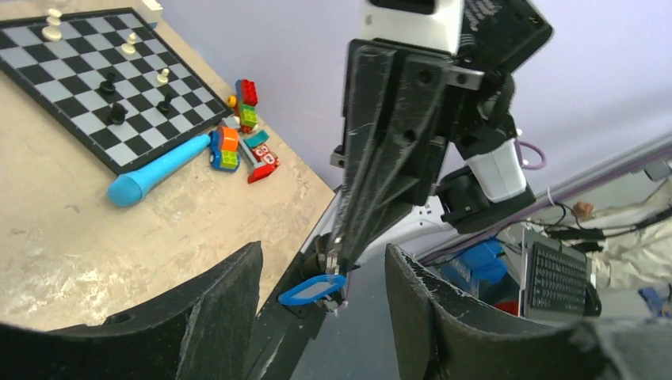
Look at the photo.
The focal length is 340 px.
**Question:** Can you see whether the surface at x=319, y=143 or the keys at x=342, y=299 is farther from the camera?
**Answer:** the surface at x=319, y=143

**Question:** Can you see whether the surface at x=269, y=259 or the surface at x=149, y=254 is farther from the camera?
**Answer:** the surface at x=269, y=259

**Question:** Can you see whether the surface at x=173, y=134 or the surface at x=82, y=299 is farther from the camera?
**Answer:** the surface at x=173, y=134

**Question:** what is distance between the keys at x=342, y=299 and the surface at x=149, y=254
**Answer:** 15.7in

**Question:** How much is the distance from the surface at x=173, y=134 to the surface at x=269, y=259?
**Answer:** 12.3in

